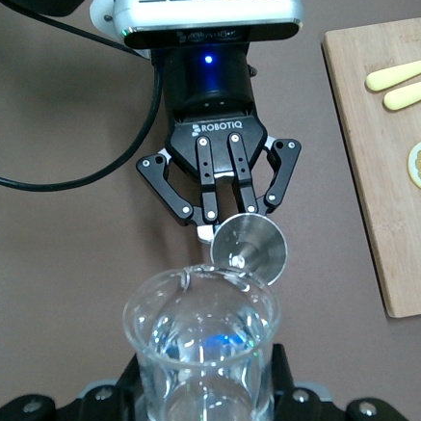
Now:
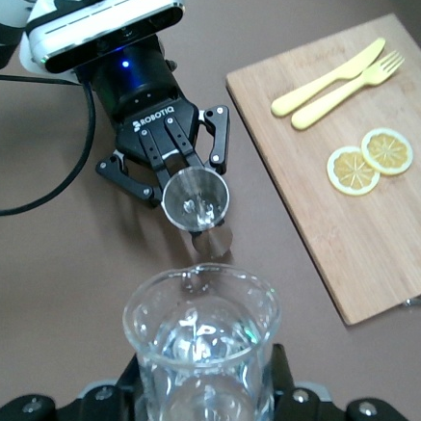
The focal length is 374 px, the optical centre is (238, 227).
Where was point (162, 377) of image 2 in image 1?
moved
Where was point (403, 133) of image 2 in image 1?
out of view
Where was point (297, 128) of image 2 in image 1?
[387, 108]
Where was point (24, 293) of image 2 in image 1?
[78, 211]
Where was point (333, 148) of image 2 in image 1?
[420, 138]
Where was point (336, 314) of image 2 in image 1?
[381, 305]
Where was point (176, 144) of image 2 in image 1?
moved
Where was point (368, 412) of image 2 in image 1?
on the gripper
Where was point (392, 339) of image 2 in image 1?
out of view
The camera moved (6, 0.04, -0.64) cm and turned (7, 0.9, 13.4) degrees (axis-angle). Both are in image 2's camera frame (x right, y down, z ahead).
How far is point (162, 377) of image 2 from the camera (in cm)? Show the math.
Same point in image 1: it moved, so can't triangulate
Estimated depth ≈ 11.9 cm
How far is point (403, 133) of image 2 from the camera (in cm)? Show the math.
Same point in image 1: out of view, so can't triangulate
Estimated depth ≈ 42.3 cm
